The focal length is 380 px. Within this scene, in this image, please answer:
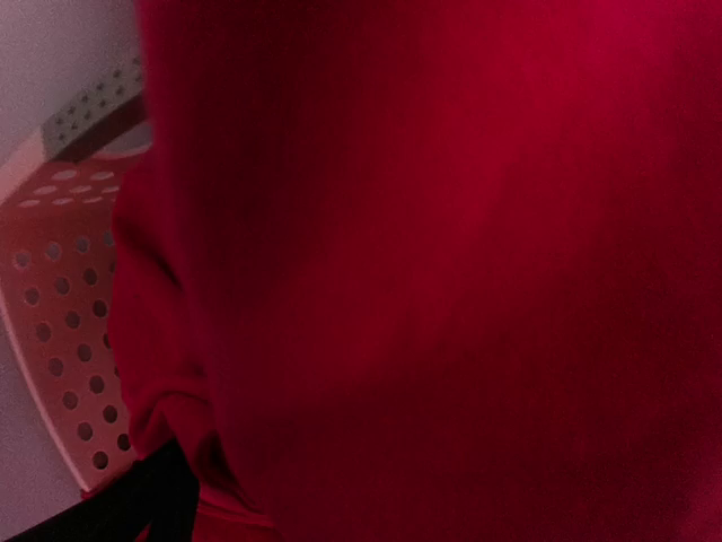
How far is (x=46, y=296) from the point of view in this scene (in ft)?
0.384

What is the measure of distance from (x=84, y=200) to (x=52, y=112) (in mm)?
71

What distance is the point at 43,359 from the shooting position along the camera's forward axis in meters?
0.111

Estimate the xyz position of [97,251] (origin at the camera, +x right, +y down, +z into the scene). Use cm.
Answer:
(-11.5, -0.6, 14.3)

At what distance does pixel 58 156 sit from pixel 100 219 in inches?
3.13

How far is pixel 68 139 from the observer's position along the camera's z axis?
0.236ft

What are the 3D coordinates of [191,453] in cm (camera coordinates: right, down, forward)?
(-4.1, 4.7, 8.2)

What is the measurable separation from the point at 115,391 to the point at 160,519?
0.293ft

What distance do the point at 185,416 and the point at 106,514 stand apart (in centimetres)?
3.5

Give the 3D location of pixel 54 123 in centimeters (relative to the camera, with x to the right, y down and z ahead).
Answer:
(-7.5, -3.5, 7.0)

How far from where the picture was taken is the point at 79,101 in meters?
0.067

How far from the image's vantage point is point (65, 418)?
11.4 cm

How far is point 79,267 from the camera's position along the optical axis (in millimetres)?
134

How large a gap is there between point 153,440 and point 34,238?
9.2cm

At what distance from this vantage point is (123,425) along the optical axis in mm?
140

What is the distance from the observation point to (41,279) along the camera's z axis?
0.115m

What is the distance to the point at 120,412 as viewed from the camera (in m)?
0.140
